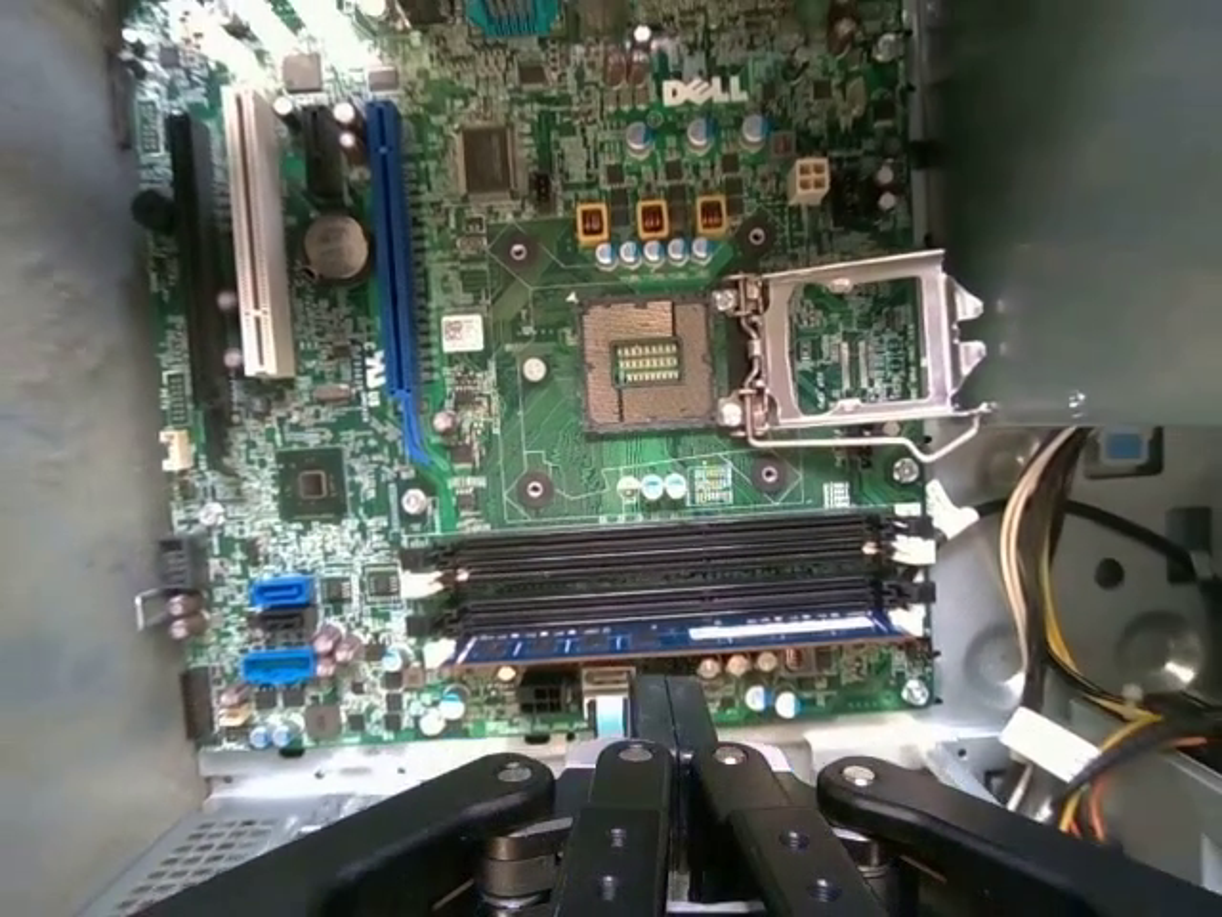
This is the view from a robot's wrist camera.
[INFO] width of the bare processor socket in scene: 3.9 centimetres
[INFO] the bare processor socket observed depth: 23.9 centimetres
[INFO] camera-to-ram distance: 22.9 centimetres
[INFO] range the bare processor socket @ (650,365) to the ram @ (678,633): 8.3 centimetres
